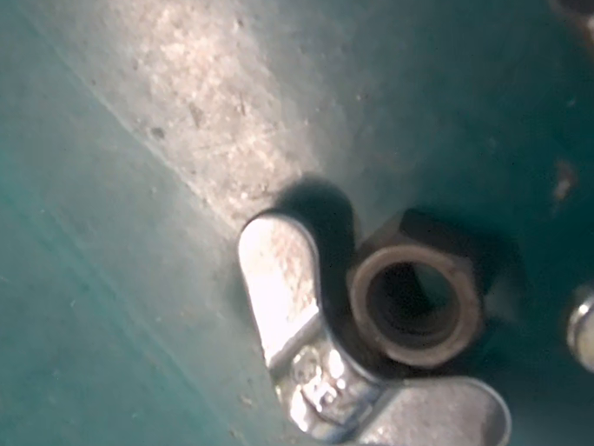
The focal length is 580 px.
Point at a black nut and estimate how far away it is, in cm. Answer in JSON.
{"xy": [423, 329], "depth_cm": 10.4}
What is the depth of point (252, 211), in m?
0.115
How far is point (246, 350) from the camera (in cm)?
12.4
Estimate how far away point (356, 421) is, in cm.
10.9
